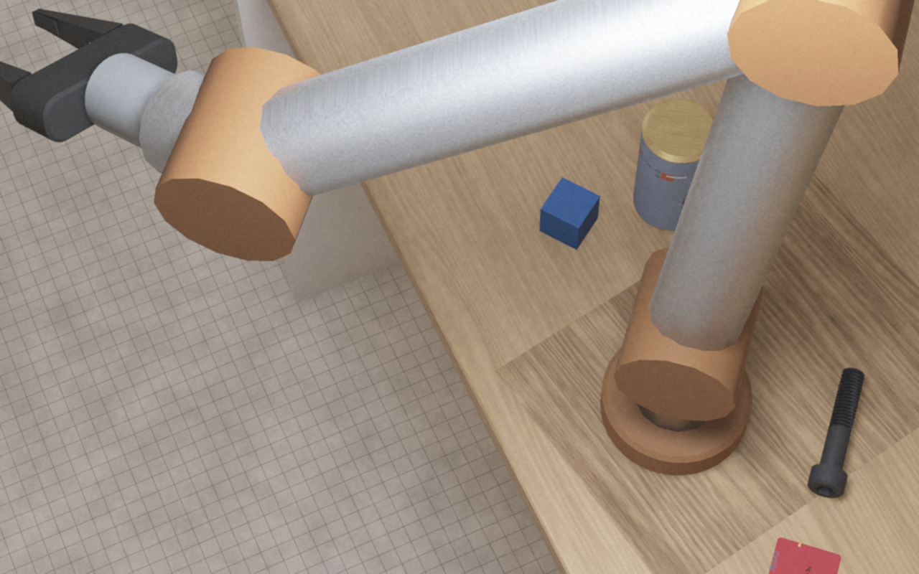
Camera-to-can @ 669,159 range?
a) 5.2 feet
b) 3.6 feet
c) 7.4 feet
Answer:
a
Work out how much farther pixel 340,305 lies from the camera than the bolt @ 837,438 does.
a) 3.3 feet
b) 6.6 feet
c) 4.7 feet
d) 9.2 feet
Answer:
a
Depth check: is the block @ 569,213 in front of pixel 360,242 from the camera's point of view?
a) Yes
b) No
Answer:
a
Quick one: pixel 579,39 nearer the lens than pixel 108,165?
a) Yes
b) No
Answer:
a
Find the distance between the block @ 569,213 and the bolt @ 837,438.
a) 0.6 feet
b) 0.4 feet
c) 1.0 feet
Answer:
c
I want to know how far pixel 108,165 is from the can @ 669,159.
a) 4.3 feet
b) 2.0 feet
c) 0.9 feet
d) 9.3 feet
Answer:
a
